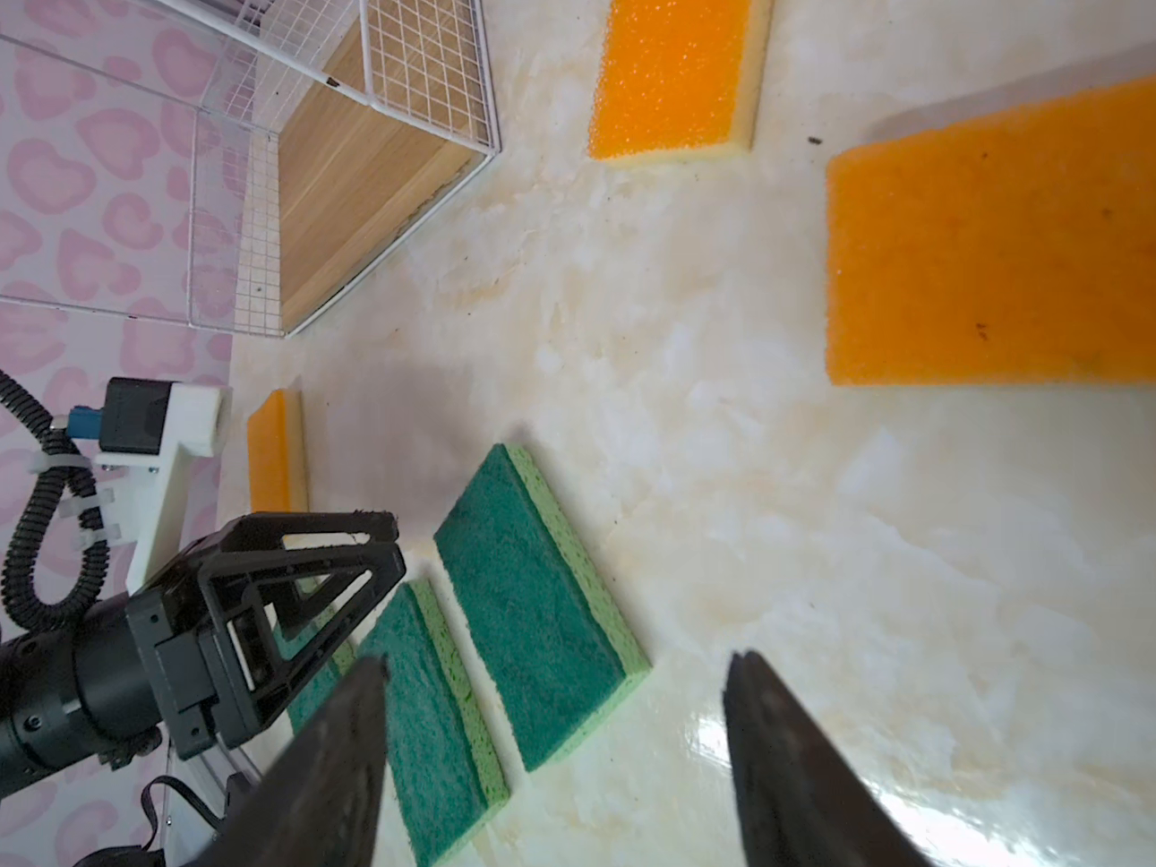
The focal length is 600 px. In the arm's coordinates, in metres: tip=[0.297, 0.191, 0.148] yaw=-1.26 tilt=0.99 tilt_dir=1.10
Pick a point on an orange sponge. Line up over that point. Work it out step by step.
Orange sponge: at (1122, 224)
Going straight down, the gripper lands at: (870, 570)
Error right in the picture: about 0.069 m
Error up in the picture: about 0.083 m
Picture right, in the arm's axes = (cos(yaw), sin(yaw)) = (cos(-1.26), sin(-1.26)) = (0.306, -0.952)
Picture up, in the arm's axes = (-sin(yaw), cos(yaw)) = (0.952, 0.306)
Move = error right * picture right + error up * picture up = 0.069 * (0.306, -0.952) + 0.083 * (0.952, 0.306) = (0.100, -0.040) m
Goal = tip + move = (0.297, 0.191) + (0.100, -0.040) = (0.397, 0.151) m
Distance to move = sqrt(0.100^2 + (-0.040)^2) = 0.108 m
Lined up already (within 0.02 m)? 0.108 >= 0.02, so no
